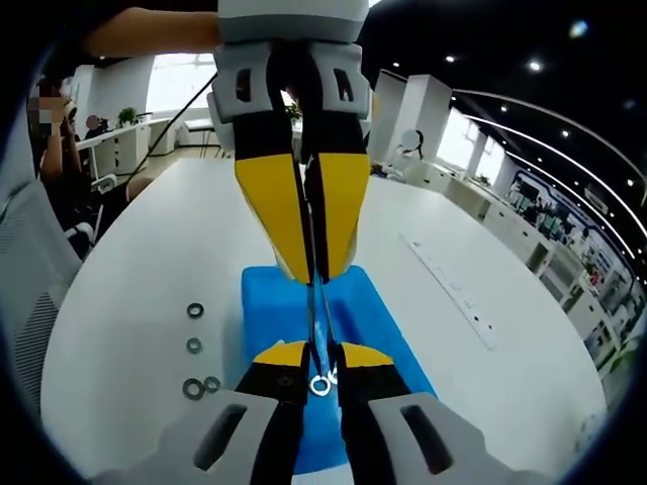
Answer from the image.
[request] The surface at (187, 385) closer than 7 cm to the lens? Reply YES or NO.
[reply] NO
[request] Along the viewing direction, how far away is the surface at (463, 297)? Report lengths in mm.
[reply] Estimated at 305 mm.
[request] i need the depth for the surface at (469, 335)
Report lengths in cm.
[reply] Roughly 23.5 cm from the viewpoint.
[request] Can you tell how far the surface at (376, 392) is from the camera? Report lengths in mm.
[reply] It's 60 mm away.
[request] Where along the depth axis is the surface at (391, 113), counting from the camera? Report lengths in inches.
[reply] The depth is 150.5 in.
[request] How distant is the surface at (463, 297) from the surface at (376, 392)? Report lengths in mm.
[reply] Looks like 331 mm.
